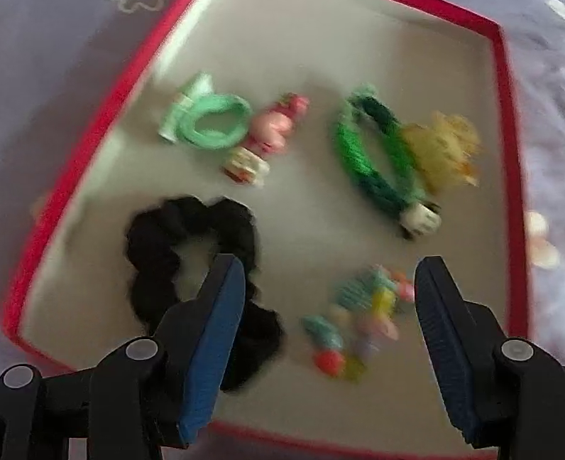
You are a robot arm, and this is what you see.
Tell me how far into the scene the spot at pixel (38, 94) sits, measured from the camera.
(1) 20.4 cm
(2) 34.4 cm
(1) 20.4 cm

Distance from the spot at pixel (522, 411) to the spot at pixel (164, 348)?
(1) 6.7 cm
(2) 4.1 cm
(1) 6.7 cm

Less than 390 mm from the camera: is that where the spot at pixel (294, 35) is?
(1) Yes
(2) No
(1) Yes

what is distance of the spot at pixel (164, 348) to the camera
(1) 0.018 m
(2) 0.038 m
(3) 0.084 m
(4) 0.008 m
(3) 0.084 m

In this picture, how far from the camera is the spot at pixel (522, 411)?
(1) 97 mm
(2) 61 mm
(2) 61 mm

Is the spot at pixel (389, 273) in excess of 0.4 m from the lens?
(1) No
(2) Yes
(1) No

